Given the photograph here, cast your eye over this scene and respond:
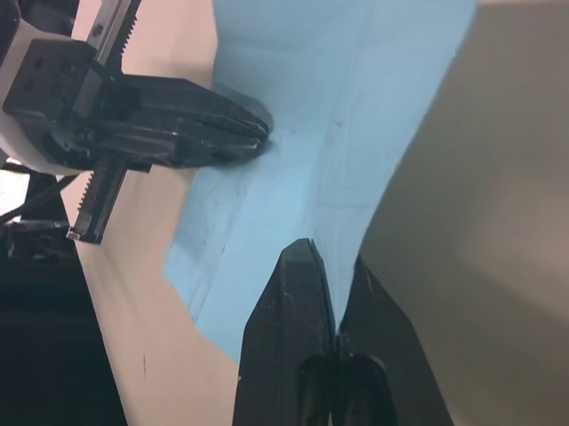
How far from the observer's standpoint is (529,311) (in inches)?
3.08

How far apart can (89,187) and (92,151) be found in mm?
22

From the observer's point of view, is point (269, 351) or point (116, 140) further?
point (116, 140)

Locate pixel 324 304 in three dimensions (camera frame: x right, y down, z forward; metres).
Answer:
(0.008, 0.018, 0.066)

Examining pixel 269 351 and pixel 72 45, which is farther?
pixel 72 45

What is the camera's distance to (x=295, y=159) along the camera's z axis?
0.13 m

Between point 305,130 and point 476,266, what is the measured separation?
0.07m

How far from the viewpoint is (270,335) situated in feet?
0.21

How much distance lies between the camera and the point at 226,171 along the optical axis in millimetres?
155

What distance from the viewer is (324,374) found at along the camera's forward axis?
6.0cm

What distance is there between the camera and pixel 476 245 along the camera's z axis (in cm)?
8.6

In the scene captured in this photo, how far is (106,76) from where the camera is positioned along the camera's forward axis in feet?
0.45

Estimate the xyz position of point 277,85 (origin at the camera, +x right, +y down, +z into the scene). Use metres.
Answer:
(-0.003, -0.050, 0.138)

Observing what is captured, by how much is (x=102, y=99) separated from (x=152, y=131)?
0.088 feet

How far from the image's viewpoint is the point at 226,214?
0.491 ft

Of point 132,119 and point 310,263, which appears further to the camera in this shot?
point 132,119

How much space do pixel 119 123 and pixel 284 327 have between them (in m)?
0.11

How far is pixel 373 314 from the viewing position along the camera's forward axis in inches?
2.55

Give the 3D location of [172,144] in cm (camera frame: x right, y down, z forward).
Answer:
(-4.2, -2.5, 12.9)

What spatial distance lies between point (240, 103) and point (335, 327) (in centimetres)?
11.5

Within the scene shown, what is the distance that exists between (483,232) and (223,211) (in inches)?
3.97
